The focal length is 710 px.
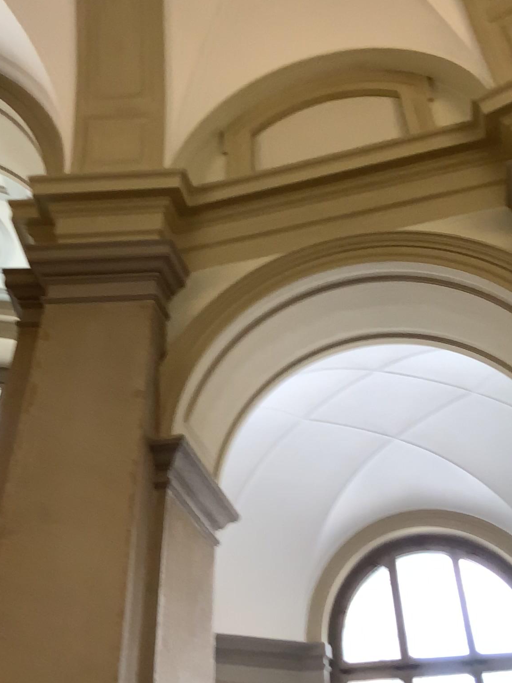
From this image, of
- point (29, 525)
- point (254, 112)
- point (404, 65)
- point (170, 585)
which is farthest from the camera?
point (254, 112)

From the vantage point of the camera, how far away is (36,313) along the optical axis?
3505 mm

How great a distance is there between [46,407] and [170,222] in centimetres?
130

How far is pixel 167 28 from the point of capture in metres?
4.30

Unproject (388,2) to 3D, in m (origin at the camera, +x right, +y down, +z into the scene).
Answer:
(0.77, -1.96, 4.13)

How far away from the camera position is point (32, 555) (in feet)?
8.90

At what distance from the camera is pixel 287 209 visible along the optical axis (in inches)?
149

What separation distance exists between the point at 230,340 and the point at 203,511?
2.77 feet

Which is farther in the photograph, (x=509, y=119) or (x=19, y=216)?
(x=19, y=216)

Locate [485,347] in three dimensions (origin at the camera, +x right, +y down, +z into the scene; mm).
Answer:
(1155, 29, 3630)

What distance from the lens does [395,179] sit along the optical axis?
3697 mm

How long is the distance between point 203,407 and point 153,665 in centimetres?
126

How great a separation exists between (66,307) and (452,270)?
1.85 metres

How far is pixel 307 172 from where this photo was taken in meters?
3.80

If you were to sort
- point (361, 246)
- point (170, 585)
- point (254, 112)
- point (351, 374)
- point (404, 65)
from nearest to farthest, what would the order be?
point (170, 585) < point (361, 246) < point (404, 65) < point (254, 112) < point (351, 374)

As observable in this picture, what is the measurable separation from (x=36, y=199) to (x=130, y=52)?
3.75 feet

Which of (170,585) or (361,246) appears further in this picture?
(361,246)

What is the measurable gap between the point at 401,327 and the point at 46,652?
2.29 metres

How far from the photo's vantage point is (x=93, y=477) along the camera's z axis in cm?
290

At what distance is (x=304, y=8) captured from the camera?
14.2 ft

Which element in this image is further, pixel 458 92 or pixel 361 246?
pixel 458 92

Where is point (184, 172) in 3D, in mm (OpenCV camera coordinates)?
(-417, -973, 4098)

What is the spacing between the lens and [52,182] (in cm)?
387
